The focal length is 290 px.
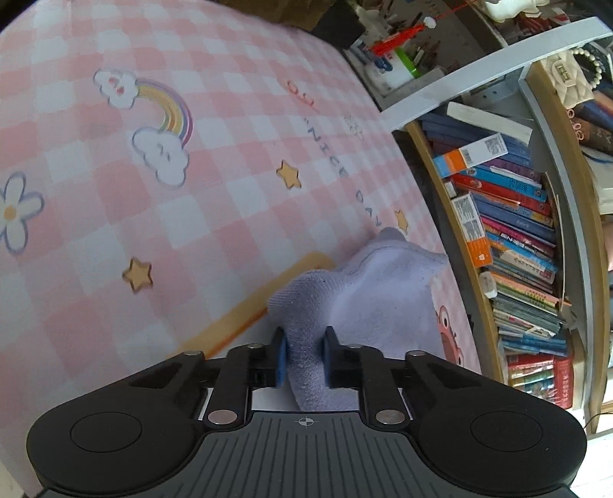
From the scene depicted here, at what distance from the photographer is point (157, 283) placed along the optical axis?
0.13 metres

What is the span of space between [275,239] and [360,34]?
21.15 inches

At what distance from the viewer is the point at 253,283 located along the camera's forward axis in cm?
16.8

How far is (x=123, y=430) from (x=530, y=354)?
2.599ft

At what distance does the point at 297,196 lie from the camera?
22.2 centimetres

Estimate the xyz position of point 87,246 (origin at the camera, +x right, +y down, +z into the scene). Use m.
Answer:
(-0.101, -0.008, 0.103)

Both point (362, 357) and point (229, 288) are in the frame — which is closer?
point (362, 357)

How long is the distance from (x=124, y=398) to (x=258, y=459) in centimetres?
4.1

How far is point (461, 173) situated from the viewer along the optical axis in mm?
498

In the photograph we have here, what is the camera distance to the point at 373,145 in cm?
38.1

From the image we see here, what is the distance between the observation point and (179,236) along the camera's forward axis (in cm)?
14.1

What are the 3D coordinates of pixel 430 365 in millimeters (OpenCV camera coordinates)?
(41, 34, 85)

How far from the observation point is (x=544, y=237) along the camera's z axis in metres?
0.44

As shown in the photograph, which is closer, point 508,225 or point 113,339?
point 113,339

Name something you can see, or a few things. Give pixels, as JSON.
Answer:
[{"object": "folded cloth", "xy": [367, 298]}]

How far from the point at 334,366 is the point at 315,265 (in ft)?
0.40

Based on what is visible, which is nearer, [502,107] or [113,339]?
[113,339]

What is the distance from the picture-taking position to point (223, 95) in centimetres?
19.1
